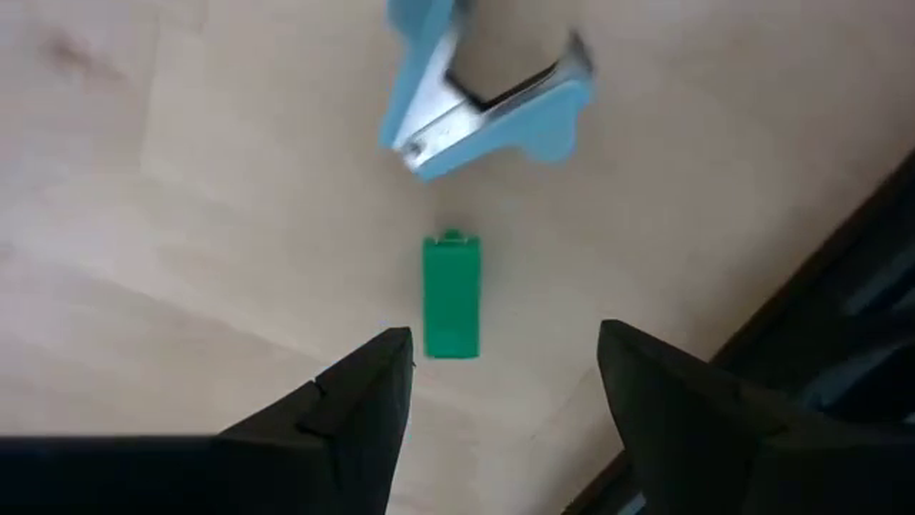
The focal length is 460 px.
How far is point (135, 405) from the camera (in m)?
0.195
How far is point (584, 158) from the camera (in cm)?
13.5
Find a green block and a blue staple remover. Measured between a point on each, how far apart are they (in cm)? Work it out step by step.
Green block: pixel (449, 251), depth ~ 13.7 cm
Blue staple remover: pixel (446, 128), depth ~ 11.6 cm
Gap in the image plane ~ 3.0 cm
Depth gap = 13.7 - 11.6 = 2.1 cm
Distance = sqrt(gap in the image plane**2 + depth gap**2) = sqrt(3.0**2 + 2.1**2) = 3.7 cm
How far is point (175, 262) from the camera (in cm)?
15.9
